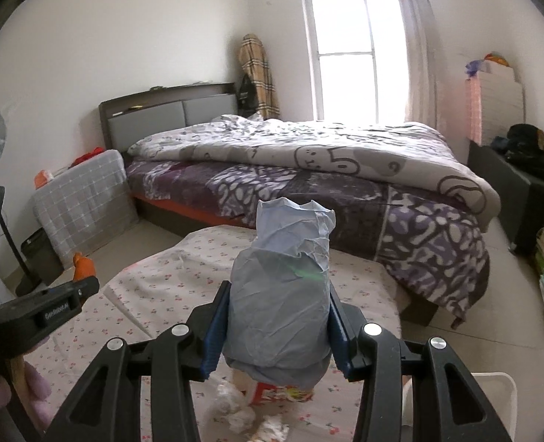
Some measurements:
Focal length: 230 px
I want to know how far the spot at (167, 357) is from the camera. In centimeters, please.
5.7 cm
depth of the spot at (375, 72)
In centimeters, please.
187.6 cm
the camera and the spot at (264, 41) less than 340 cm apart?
yes
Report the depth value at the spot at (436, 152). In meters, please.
0.767 m
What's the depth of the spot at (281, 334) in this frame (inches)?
3.3 in
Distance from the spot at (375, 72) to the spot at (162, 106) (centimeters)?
212.4 cm
